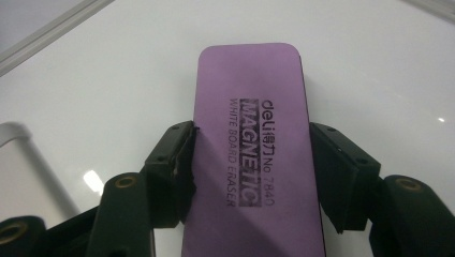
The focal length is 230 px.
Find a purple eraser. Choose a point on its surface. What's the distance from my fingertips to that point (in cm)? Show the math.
Where the fingertips would meet: pixel (245, 141), depth ≈ 11.2 cm
Purple eraser: pixel (253, 218), depth ≈ 7.6 cm
Forward = object depth - fingertip depth = 7.6 - 11.2 = -3.6 cm
Right of the fingertips ≈ 0.0 cm
Down from the fingertips ≈ 2.3 cm
Straight-line distance = √(forward² + right² + down²) = √((-3.6)² + 0.0² + 2.3²) = 4.3 cm
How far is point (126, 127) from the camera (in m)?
0.138
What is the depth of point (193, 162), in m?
0.085
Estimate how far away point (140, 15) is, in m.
0.175
